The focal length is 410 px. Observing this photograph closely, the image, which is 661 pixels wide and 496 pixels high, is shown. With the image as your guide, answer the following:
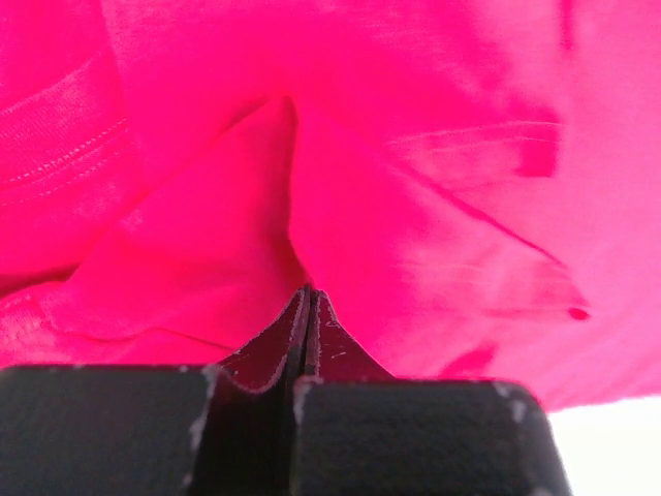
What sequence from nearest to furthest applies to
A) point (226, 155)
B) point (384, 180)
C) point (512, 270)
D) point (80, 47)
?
1. point (80, 47)
2. point (226, 155)
3. point (384, 180)
4. point (512, 270)

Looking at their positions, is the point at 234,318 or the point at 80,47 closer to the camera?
the point at 80,47

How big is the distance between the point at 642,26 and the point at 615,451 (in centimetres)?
37.5

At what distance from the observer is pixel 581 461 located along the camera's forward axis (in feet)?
1.180

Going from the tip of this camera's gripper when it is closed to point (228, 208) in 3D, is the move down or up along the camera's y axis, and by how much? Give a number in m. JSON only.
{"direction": "up", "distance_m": 0.033}

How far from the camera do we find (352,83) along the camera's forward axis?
13.8cm

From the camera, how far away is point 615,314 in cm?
26.5

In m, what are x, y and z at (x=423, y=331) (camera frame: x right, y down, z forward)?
(0.048, 0.041, 0.205)

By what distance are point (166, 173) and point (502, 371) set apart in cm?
22.1

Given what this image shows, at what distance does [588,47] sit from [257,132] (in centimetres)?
14.5

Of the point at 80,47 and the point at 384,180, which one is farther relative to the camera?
the point at 384,180

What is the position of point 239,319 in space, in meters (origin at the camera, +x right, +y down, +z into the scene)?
(-0.037, 0.028, 0.165)

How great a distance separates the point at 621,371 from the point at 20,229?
1.250 feet

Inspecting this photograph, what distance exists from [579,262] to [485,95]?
0.128 meters

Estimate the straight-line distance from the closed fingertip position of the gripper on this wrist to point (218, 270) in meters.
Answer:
0.037

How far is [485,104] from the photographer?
0.517ft

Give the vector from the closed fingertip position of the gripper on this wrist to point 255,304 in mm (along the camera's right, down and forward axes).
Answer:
(-24, 4, 15)

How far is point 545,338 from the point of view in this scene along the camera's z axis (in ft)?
0.809

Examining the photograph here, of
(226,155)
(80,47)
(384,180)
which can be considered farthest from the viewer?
(384,180)

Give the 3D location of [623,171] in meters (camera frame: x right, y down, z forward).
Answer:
(0.151, -0.041, 0.206)

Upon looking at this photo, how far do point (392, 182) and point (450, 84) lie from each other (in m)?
0.042

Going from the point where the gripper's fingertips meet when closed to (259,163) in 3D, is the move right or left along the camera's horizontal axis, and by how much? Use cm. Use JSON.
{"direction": "left", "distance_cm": 1.8}

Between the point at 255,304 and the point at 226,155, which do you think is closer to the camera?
the point at 226,155

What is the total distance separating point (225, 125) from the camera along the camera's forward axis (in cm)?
13.0

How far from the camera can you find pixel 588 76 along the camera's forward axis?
6.90 inches

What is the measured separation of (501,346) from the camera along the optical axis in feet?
0.766

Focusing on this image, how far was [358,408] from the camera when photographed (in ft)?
0.104
